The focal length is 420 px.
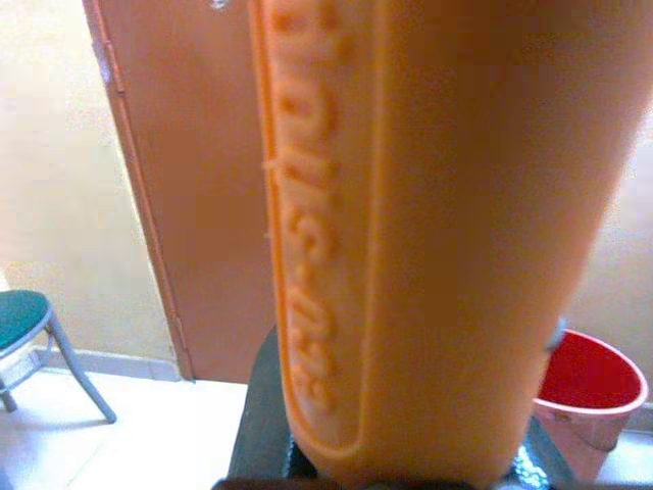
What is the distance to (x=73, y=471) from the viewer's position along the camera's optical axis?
3.481 ft

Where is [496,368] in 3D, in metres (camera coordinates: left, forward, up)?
(-0.022, 0.058, -0.017)

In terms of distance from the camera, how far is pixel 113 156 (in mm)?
1045

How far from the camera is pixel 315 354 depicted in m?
0.066

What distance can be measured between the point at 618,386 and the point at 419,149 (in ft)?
3.351

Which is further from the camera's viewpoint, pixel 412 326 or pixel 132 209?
pixel 132 209

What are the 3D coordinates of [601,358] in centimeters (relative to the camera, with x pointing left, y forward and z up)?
(-57.4, 90.2, -24.4)

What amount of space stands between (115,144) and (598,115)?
3.801 feet

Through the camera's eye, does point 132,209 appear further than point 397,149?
Yes

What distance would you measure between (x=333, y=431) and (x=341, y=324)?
0.020m

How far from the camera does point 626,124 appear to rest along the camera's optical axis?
4.9cm

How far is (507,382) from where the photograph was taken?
6.0cm

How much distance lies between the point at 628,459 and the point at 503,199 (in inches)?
49.29

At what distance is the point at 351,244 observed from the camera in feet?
0.184

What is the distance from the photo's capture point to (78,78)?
97.3cm

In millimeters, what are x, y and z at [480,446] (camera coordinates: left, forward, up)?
(-22, 63, -30)

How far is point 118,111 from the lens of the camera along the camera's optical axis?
0.970 metres

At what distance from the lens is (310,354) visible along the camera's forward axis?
0.219ft

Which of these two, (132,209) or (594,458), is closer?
(594,458)

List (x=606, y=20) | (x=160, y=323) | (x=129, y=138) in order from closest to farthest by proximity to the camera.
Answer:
(x=606, y=20) → (x=129, y=138) → (x=160, y=323)

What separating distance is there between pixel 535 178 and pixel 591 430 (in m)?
0.943

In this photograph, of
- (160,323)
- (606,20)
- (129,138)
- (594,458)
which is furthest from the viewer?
(160,323)

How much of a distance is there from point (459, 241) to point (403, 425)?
30 mm
